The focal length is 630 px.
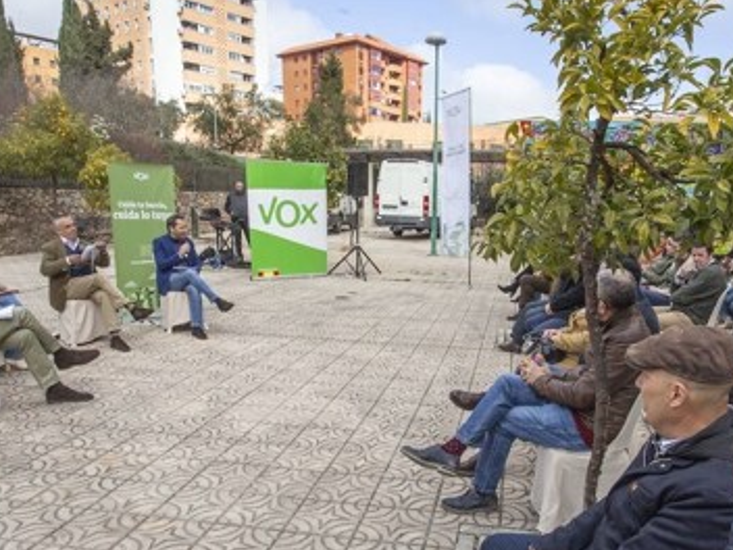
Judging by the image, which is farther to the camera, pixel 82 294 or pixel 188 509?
pixel 82 294

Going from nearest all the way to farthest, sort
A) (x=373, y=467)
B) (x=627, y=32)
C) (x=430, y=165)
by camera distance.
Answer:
(x=627, y=32) < (x=373, y=467) < (x=430, y=165)

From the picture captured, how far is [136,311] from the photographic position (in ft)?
28.1

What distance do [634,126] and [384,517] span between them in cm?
239

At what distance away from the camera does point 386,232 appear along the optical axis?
2820 centimetres

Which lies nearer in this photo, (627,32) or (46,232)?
(627,32)

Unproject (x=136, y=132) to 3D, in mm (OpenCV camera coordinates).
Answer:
(-10299, -6400, 31033)

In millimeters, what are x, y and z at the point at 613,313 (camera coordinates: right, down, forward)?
(1394, 216, 3425)

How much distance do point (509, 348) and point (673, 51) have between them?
18.1ft

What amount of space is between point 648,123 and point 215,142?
4189 centimetres

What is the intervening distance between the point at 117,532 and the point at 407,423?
226 cm

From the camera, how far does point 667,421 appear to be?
190 cm

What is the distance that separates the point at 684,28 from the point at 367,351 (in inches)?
220

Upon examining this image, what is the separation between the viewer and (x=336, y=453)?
4388 mm

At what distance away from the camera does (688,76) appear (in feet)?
6.89

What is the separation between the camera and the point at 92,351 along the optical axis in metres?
6.62

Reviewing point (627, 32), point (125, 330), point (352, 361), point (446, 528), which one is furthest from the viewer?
point (125, 330)

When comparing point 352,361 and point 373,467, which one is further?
point 352,361

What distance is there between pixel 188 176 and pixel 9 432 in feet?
68.6

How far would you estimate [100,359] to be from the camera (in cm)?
695

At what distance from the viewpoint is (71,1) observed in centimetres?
4884

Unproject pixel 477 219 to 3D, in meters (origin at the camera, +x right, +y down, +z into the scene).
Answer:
(4.49, -2.16, 25.03)

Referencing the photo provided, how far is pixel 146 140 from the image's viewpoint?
2746 cm
